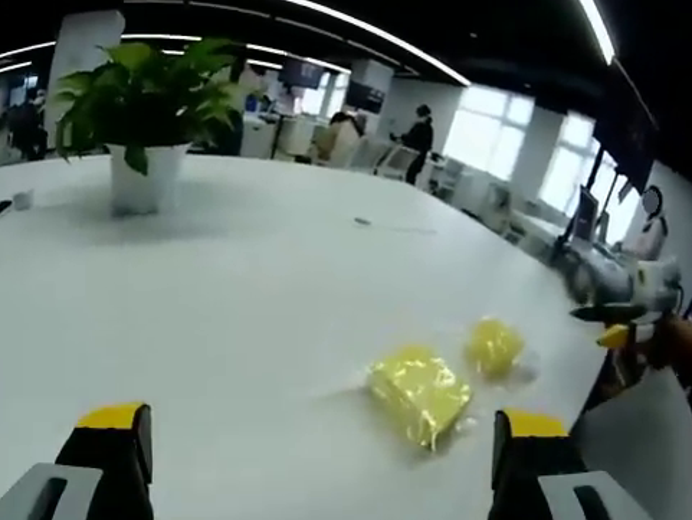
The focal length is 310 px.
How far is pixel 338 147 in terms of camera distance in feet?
8.301

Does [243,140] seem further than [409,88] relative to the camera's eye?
No

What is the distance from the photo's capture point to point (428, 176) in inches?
177.79

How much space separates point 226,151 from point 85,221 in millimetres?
2439

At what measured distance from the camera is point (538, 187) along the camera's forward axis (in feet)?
12.809

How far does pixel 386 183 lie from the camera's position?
4.213ft

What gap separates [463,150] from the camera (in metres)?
4.875

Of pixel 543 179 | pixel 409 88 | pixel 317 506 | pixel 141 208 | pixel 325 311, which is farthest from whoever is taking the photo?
pixel 409 88

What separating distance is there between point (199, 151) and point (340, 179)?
2.201 metres

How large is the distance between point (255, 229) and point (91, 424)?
18.79 inches

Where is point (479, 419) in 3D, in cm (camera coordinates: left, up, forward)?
(-14.8, -17.0, 27.4)

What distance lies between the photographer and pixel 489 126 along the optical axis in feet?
14.659

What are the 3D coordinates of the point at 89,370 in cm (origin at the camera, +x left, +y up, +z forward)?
(22.3, -9.7, 18.3)

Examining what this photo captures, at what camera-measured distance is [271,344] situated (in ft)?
0.973

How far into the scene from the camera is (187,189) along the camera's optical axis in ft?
2.007

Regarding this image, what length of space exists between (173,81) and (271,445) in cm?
49.4

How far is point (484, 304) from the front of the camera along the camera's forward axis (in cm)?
52.2

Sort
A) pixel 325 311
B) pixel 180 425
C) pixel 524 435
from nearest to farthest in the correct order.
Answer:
pixel 524 435, pixel 180 425, pixel 325 311

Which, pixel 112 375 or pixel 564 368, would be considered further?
pixel 564 368

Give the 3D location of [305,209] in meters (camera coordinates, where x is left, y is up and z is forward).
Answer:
(0.092, 0.116, 0.691)

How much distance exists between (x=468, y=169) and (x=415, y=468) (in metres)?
5.189

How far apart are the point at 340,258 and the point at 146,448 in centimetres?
45.1

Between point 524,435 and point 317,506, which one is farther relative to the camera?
point 317,506
